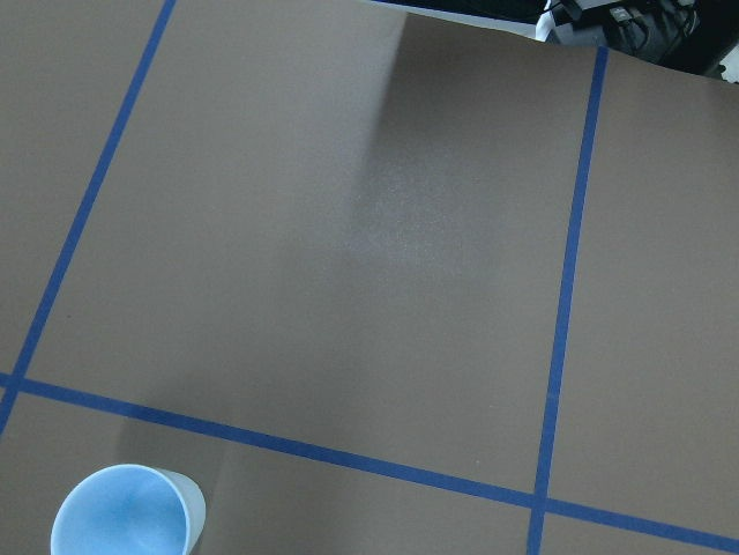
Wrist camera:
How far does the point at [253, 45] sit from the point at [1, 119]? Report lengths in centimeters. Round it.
Estimated: 22 centimeters.
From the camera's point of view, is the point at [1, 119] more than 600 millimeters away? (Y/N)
N
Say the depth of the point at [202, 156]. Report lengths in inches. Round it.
18 inches, roughly.
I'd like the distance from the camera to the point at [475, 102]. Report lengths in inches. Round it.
Looks like 19 inches.
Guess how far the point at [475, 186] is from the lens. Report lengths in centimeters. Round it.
The depth is 46 centimeters.
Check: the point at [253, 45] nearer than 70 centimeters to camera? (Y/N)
Y
